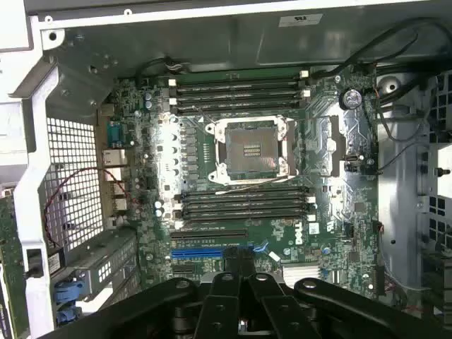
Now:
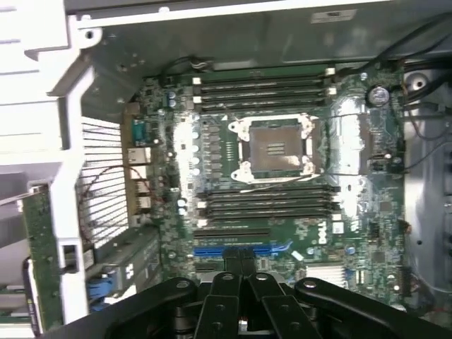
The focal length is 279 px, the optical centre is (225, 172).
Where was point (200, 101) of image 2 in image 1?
[176, 103]
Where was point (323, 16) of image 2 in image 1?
[290, 20]
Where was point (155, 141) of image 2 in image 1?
[132, 143]
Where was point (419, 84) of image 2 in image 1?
[391, 87]
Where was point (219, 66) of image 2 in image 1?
[195, 68]
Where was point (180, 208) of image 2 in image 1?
[157, 210]
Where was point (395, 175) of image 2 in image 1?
[369, 176]
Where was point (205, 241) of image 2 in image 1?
[182, 243]
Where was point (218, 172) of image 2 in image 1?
[195, 174]
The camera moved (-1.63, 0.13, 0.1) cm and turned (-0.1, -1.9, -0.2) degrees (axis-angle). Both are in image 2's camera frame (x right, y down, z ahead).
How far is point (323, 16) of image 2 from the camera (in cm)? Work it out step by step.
Same point in image 1: (290, 20)
Lens distortion: small
With the camera's turn undone = (290, 20) rotated by (0.1, 1.9, 0.2) degrees = (300, 18)
Disparity in x = 300 - 323 = -23 px
Pixels from centre = 300 - 225 = 75 px
Depth = (focal length · move right - pixels from centre · move ahead) / disparity = (279 · (-1.63) - 75 · 0.1) / (-23) = (-454.77 - 7.5) / (-23) = -462.27 / (-23) = 20.1 cm
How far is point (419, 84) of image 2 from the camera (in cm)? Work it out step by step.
Same point in image 1: (391, 87)
Lens distortion: small
With the camera's turn undone = (391, 87) rotated by (0.1, 1.9, 0.2) degrees = (404, 85)
Disparity in x = 404 - 419 = -15 px
Pixels from centre = 404 - 225 = 179 px
Depth = (focal length · move right - pixels from centre · move ahead) / disparity = (279 · (-1.63) - 179 · 0.1) / (-15) = (-454.77 - 17.9) / (-15) = -472.67 / (-15) = 31.5 cm
